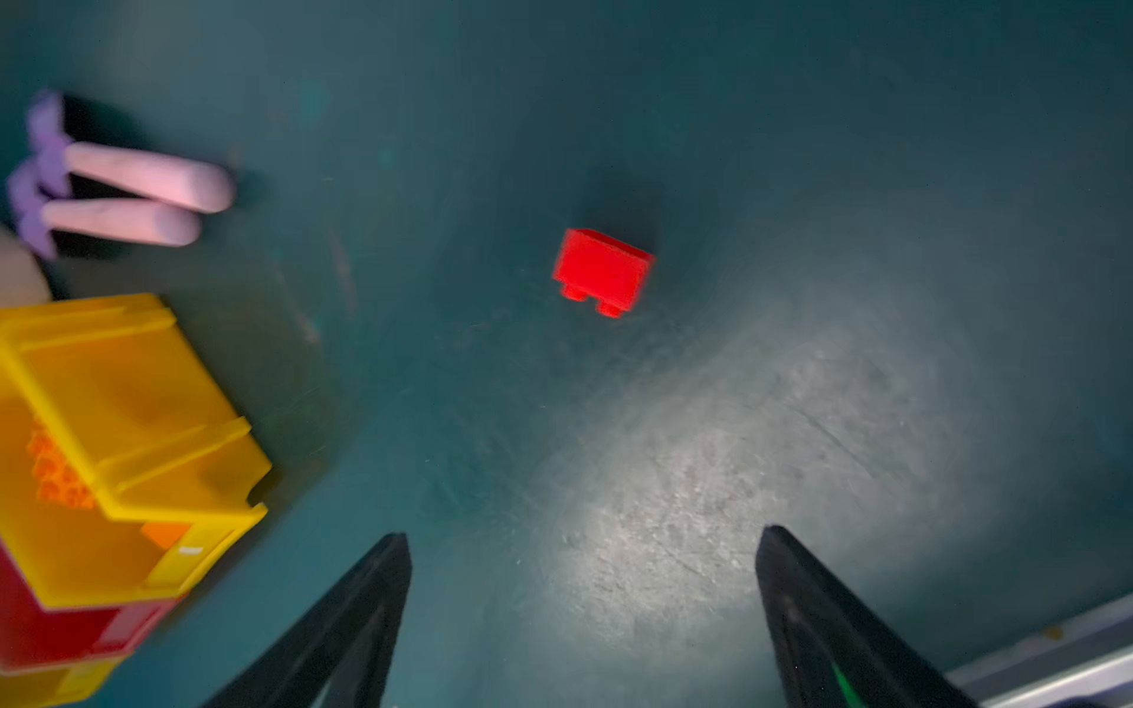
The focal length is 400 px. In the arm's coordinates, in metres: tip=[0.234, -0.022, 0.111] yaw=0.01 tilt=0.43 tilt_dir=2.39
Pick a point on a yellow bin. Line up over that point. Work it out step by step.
Yellow bin: pixel (104, 372)
Where the gripper would land: (630, 407)
Gap right in the picture ≈ -0.291 m
Gap up in the picture ≈ 0.005 m
Picture right, in the arm's axes = (cos(yaw), sin(yaw)) = (cos(0.01), sin(0.01)) = (1.000, 0.010)
Picture up, in the arm's axes = (-sin(yaw), cos(yaw)) = (-0.010, 1.000)
Move = gap right · picture right + gap up · picture up = -0.291 · (1.000, 0.010) + 0.005 · (-0.010, 1.000) = (-0.291, 0.002) m
Goal = tip + move = (0.234, -0.022) + (-0.291, 0.002) = (-0.057, -0.020) m
Distance to move = √((-0.291)² + 0.002²) = 0.291 m
Already lined up (within 0.02 m)? 0.291 ≥ 0.02, so no
